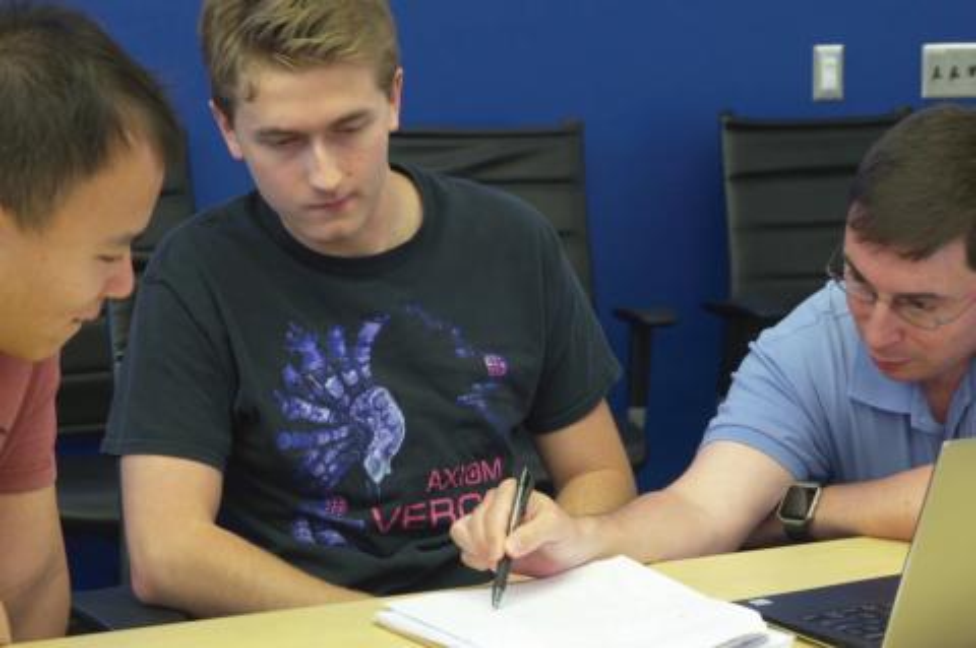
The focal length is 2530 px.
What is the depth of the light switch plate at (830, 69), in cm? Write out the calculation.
Endpoints: (828, 43), (828, 101)
Real size ~ 11.7 cm
Size in the image = 101 - 43 = 58 px
Depth = focal length * real size / size in the image = 2530 * 11.7 / 58 = 510.4 cm
